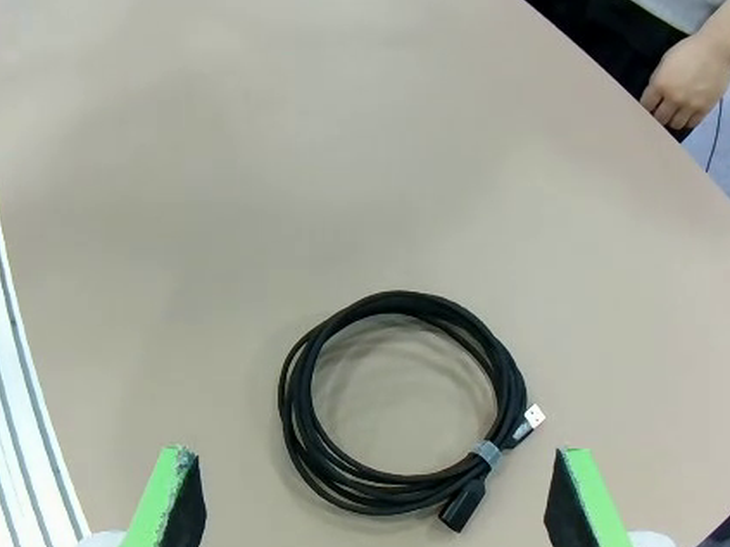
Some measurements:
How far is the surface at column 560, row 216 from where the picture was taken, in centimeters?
about 49.3 centimeters
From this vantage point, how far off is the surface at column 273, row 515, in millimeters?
about 350 millimeters
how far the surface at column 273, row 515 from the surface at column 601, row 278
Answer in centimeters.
about 30.0 centimeters
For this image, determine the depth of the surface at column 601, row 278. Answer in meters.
about 0.463 meters
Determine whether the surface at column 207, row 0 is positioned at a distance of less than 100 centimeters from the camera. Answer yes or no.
yes
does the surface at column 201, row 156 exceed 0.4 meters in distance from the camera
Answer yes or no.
yes
